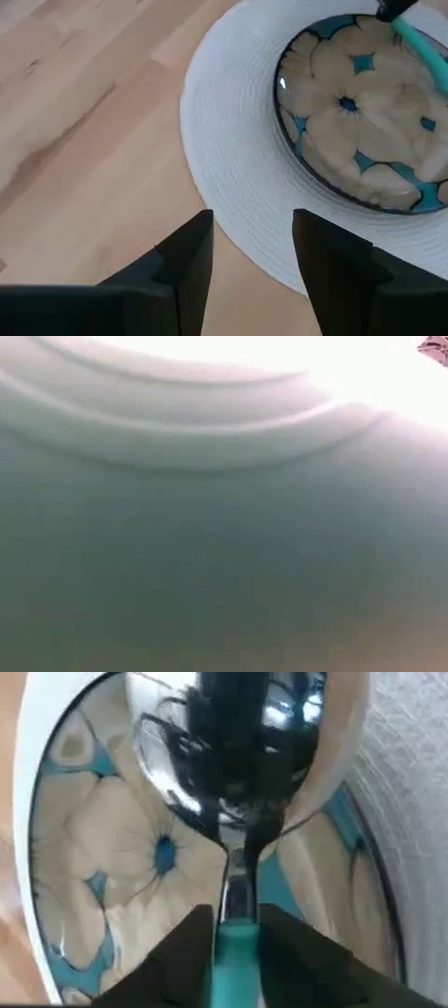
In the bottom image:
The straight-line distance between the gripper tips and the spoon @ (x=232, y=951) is 1.8 centimeters.
